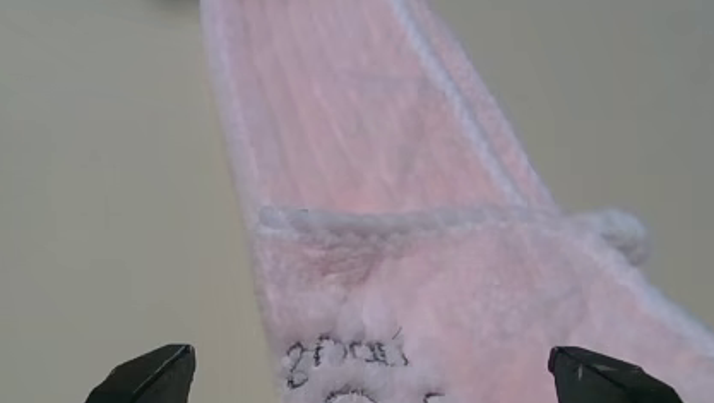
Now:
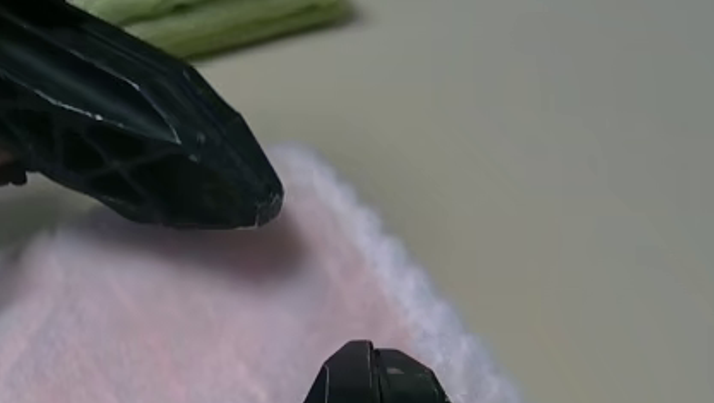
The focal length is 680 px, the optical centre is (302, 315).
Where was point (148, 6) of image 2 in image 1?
out of view
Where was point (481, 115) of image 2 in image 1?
[566, 8]
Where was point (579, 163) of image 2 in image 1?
[621, 56]
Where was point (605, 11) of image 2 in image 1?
out of view
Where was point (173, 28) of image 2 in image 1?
out of view
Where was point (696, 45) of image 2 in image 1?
out of view
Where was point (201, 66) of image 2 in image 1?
out of view
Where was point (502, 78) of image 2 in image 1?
out of view
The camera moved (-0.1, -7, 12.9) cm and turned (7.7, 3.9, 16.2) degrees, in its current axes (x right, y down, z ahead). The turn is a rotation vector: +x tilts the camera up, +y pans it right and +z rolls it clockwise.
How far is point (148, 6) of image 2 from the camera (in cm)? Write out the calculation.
Match in image 1: out of view, so can't triangulate
Depth ≈ 33.7 cm
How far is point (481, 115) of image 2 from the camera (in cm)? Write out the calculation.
Match in image 1: (566, 8)
Lens distortion: small
With the camera's turn undone = (566, 8) rotated by (-7.7, -3.9, -16.2) degrees = (426, 66)
Shift in x = 426 - 481 = -55 px
Pixels from centre = 426 - 302 = 124 px
Depth = (focal length · move right - pixels from centre · move ahead) / shift = (680 · (-0.1) - 124 · 12.9) / (-55) = (-68 - 1599.6) / (-55) = -1667.6 / (-55) = 30.3 cm
